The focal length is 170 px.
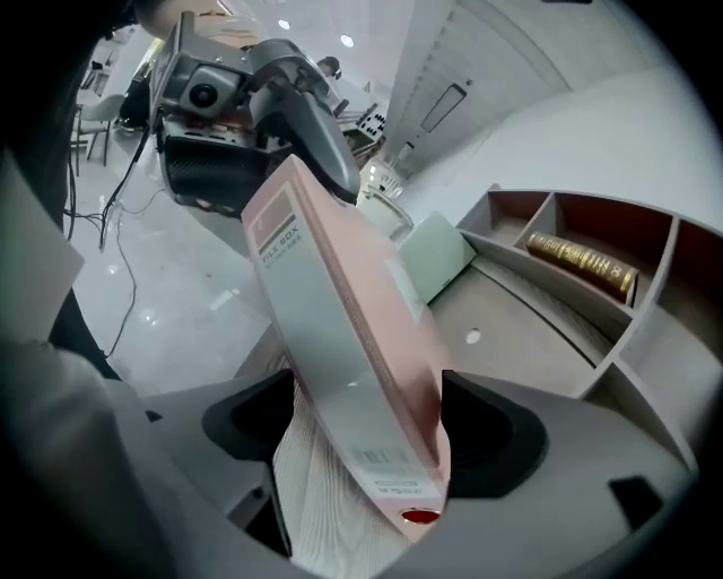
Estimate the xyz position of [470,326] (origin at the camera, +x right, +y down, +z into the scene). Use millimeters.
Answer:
(328, 112, 463)

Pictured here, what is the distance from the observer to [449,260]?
1.930 feet

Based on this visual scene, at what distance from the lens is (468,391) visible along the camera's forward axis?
0.054 m

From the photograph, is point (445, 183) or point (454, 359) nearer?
point (454, 359)

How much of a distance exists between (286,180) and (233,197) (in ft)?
0.177

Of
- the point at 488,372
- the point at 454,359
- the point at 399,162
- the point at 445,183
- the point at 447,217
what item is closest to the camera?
the point at 488,372

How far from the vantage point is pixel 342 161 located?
8.5 cm

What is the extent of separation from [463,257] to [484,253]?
0.252 ft

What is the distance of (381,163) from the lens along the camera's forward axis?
14.001 ft

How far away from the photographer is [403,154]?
3.415 m

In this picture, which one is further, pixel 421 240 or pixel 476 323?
pixel 421 240

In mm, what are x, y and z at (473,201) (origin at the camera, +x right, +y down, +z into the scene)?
(666, -523, 848)

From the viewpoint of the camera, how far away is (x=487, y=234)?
0.595m

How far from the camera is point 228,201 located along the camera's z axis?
0.096 meters

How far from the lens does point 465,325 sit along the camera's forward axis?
1.570ft

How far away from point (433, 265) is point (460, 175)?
1.301 m

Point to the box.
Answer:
[338,304]

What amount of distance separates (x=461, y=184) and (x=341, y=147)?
1.520 meters
